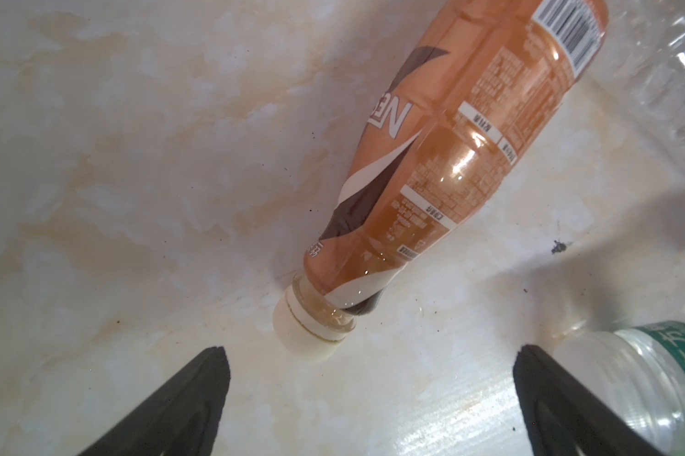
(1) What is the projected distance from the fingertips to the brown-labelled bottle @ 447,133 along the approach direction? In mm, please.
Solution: 37 millimetres forward.
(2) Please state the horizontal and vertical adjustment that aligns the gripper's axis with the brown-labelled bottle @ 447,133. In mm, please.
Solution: Shift 27 millimetres to the right and 58 millimetres up.
